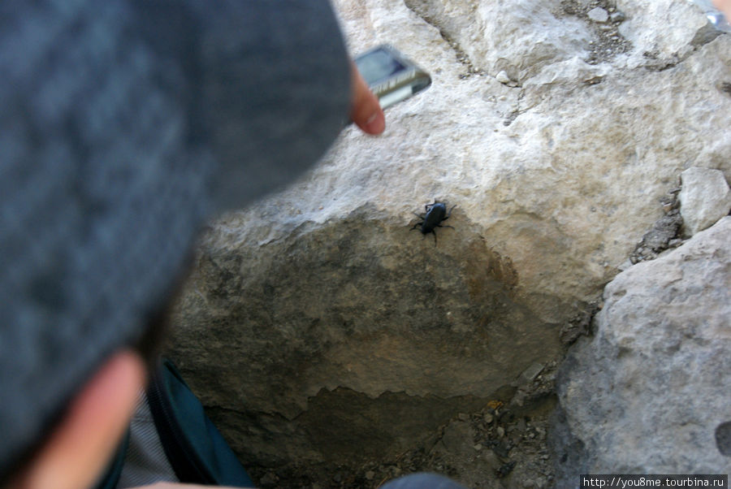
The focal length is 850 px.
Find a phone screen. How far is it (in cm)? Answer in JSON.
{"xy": [378, 66], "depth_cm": 65.0}
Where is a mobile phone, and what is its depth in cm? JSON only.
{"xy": [391, 75], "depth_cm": 64.1}
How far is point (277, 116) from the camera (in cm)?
39.8
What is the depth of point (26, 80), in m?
0.313
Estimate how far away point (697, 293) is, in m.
0.583
